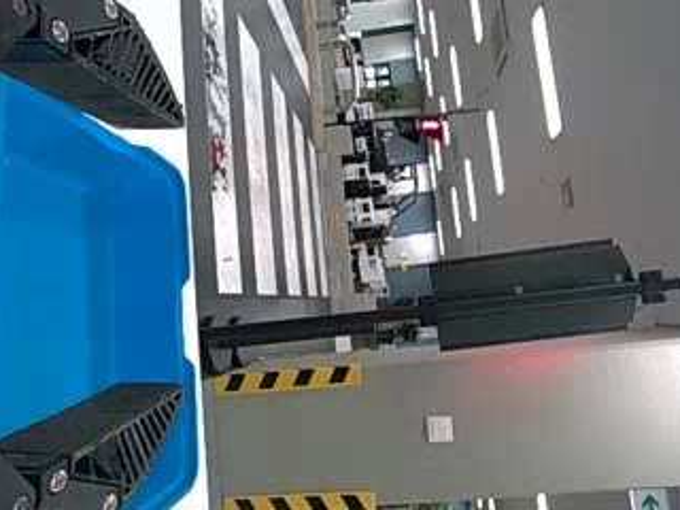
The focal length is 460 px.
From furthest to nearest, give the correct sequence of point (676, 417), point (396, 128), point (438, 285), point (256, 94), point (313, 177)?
point (396, 128) > point (313, 177) > point (256, 94) > point (676, 417) > point (438, 285)

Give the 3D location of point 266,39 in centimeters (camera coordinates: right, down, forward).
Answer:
(-73.9, -217.9, 464.6)

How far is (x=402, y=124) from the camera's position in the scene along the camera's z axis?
23.388 ft

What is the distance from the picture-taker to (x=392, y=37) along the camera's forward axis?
289.00 inches

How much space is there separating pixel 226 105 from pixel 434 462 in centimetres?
259.2

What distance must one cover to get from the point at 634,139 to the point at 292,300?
3.105 meters

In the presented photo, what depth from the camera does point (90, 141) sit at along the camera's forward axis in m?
0.382

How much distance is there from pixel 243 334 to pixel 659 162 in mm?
2774

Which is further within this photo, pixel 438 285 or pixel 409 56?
pixel 409 56

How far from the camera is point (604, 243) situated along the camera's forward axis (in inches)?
67.39

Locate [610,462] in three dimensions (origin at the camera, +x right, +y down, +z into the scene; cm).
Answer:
(131.5, 100.7, 219.3)

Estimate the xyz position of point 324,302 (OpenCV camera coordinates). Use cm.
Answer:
(-21.7, 65.7, 636.4)

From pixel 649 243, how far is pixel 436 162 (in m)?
4.514

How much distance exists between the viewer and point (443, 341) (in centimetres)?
175.1

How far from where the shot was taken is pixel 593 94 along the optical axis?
142.19 inches

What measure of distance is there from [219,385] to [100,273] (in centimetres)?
219.8

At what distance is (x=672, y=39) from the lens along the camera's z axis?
2.623 m

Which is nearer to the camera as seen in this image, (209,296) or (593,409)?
(593,409)

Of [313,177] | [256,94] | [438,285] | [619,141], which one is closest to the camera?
[438,285]

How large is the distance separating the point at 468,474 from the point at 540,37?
13.446 feet

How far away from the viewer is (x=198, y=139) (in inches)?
104.98

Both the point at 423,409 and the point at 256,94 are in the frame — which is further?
the point at 256,94

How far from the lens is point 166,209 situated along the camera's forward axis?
0.486m
